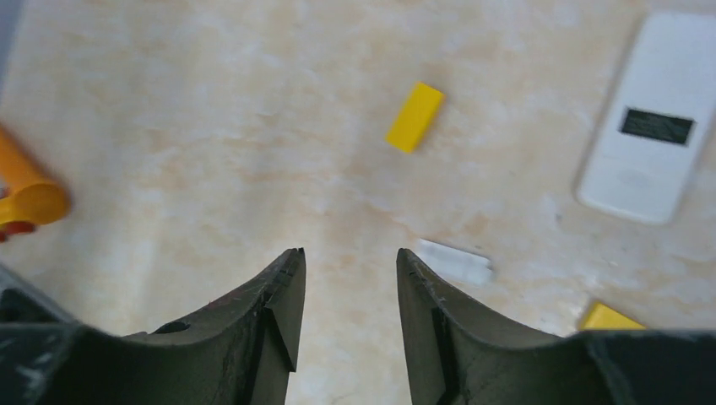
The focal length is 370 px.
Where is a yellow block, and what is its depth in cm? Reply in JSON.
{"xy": [411, 124], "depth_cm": 28.8}
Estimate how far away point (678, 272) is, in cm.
23.6
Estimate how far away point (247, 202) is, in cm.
35.8
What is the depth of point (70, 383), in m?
0.032
